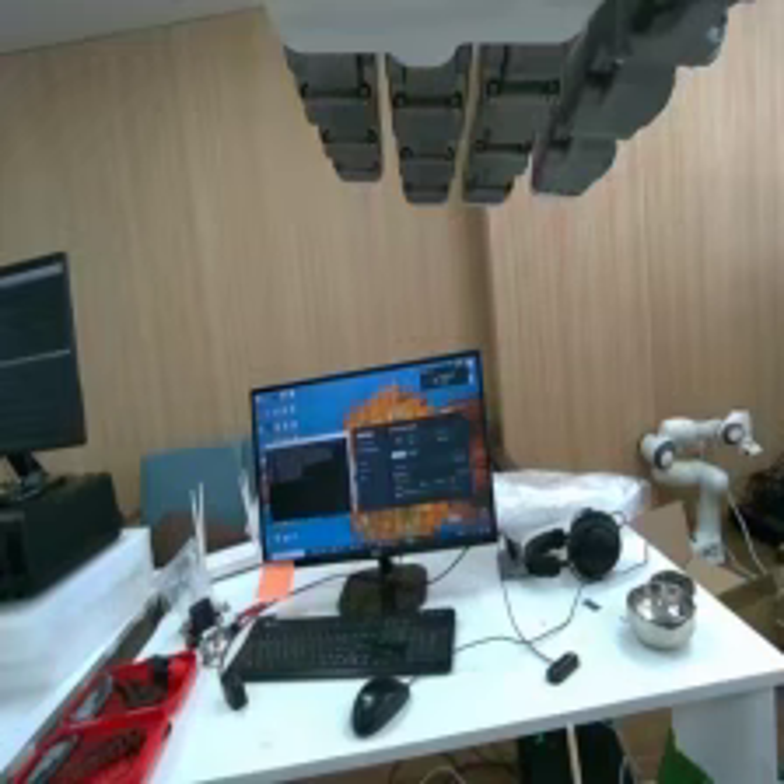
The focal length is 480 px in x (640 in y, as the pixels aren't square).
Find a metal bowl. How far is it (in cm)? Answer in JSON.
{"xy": [663, 628], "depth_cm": 79.3}
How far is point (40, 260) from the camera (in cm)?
104.7
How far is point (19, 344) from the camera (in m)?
1.066
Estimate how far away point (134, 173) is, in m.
2.664
